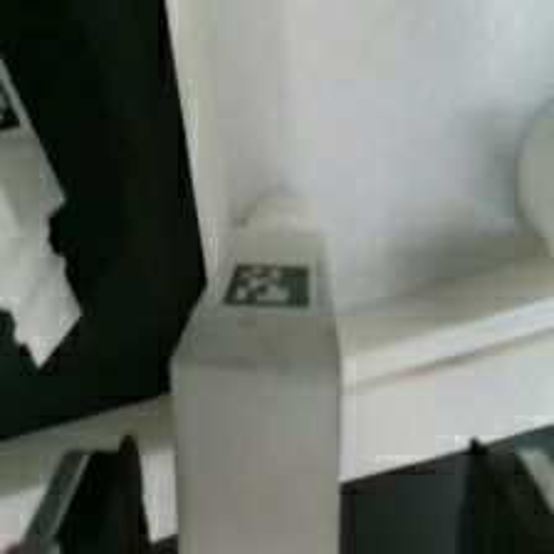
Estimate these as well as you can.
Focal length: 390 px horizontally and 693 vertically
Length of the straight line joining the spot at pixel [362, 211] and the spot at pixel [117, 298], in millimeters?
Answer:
around 107 mm
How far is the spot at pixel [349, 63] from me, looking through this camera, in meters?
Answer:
around 0.150 m
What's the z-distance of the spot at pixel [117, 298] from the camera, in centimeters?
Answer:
around 17.1 cm
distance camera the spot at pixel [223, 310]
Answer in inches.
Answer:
around 3.4 in
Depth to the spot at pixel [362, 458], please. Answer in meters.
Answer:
around 0.149 m
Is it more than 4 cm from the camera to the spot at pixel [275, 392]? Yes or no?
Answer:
yes
